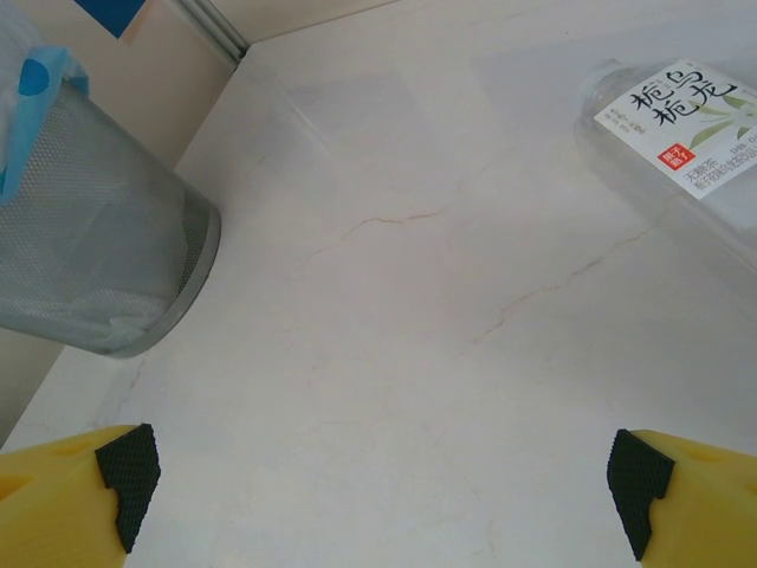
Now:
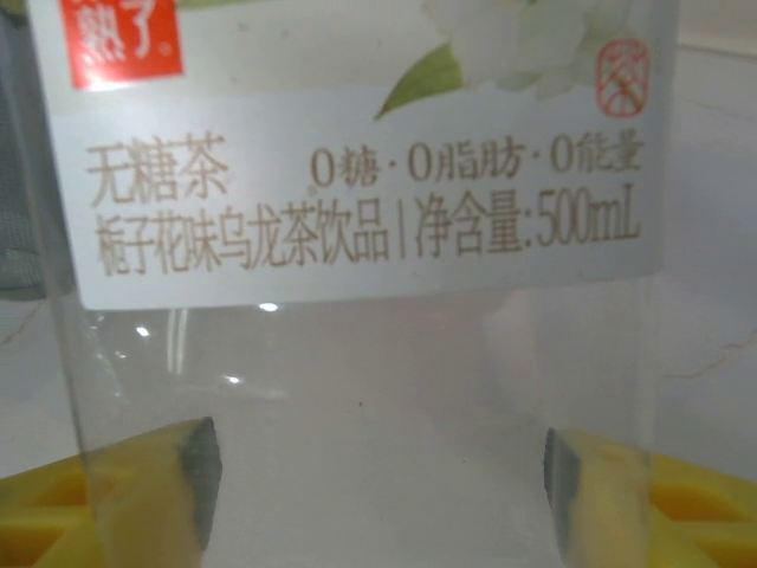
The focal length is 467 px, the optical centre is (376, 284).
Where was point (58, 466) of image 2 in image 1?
on the gripper
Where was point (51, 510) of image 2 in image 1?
on the gripper
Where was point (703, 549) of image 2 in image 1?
on the gripper
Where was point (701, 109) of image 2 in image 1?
out of view
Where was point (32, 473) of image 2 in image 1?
on the gripper
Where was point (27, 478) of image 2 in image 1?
on the gripper
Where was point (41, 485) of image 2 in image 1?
on the gripper
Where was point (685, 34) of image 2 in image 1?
out of view
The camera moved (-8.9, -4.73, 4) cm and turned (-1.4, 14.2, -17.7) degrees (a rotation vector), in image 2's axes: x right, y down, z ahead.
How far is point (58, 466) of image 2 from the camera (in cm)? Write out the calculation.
Same point in image 1: it moves with the camera, so can't triangulate
Depth ~ 7.3 cm
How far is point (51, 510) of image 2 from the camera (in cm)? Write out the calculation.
Same point in image 1: it moves with the camera, so can't triangulate
Depth ~ 6.0 cm
